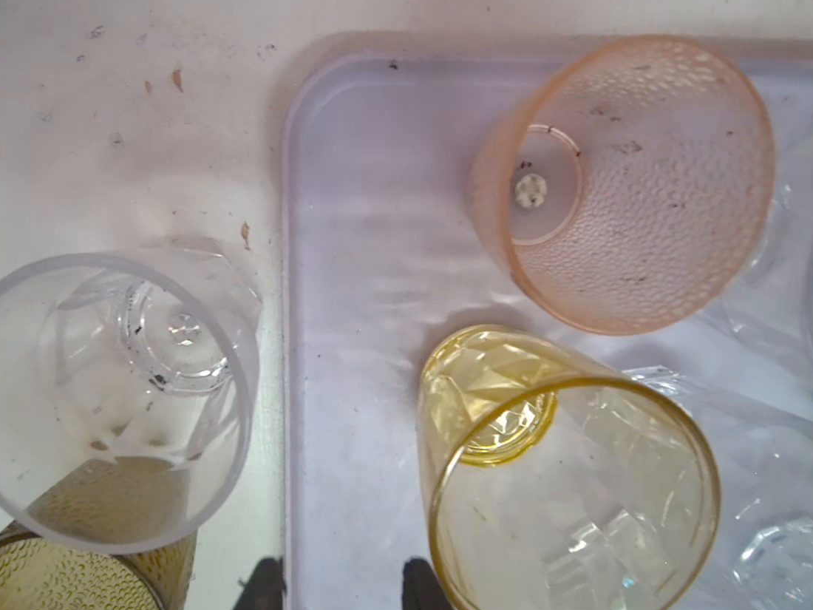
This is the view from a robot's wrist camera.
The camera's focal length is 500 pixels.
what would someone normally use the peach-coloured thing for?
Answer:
it's a cup, so it's normally used for holding a drink.
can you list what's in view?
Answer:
there are several see-through cups in different tints, a pale tray, a whitish surface and the dark tips of a gripper.
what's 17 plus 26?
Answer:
43
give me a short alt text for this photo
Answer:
tinted and clear plastic-looking tumblers on and beside a pale tray, seen from above.
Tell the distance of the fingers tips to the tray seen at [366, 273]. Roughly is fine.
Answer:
0.14 m
